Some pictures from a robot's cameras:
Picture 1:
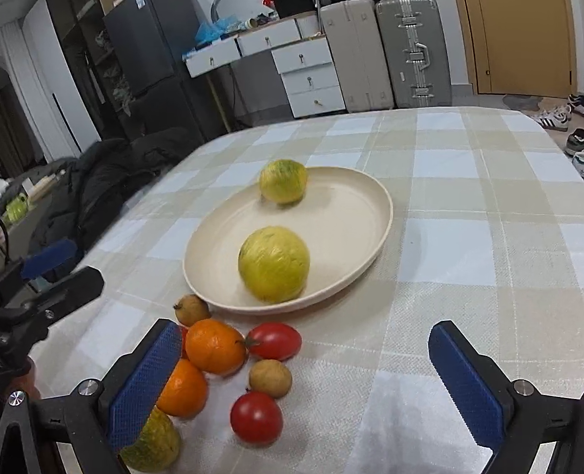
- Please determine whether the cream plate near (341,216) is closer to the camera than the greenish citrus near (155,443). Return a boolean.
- False
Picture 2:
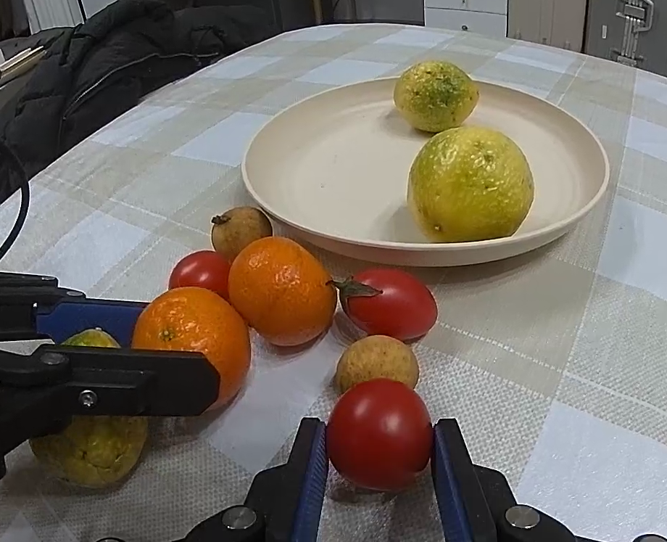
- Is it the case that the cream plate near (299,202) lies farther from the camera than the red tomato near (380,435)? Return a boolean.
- True
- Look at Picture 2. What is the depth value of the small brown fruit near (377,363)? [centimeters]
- 13.3 centimeters.
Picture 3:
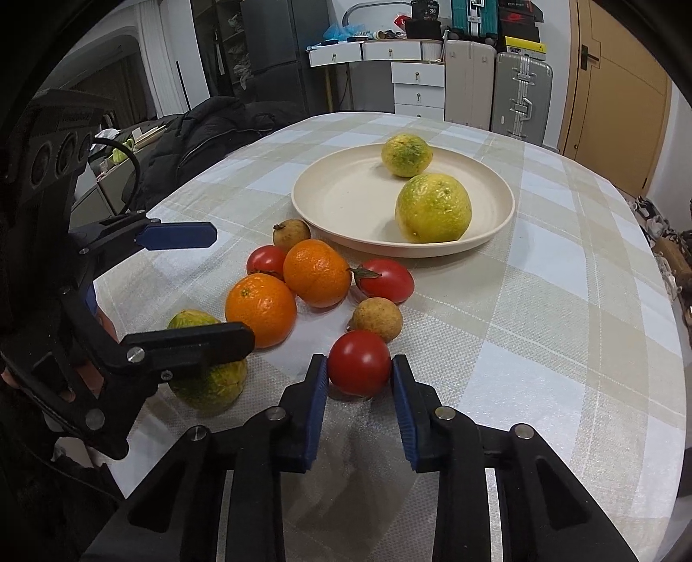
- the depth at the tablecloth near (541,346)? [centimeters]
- Approximately 13.3 centimeters.
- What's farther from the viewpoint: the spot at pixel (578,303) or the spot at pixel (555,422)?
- Farther: the spot at pixel (578,303)
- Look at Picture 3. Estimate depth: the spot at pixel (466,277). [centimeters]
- I'd estimate 17.2 centimeters.
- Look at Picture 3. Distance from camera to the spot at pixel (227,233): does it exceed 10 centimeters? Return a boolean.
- True
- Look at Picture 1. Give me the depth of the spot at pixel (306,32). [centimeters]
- 146.3 centimeters, roughly.
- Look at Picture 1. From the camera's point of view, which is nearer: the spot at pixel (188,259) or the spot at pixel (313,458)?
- It looks like the spot at pixel (313,458) is nearer.
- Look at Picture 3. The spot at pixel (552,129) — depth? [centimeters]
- The spot at pixel (552,129) sits about 136.1 centimeters away.
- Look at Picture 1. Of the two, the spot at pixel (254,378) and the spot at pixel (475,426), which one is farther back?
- That's the spot at pixel (254,378).
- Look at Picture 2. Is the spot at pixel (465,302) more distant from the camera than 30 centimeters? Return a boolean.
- False
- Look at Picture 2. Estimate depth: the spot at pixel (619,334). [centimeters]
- 15.1 centimeters.
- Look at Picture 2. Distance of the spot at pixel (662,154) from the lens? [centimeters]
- The depth is 25.4 centimeters.
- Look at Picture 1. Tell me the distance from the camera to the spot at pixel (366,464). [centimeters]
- The camera is 12.1 centimeters from the spot at pixel (366,464).
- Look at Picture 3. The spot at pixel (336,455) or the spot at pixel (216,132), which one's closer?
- The spot at pixel (336,455).
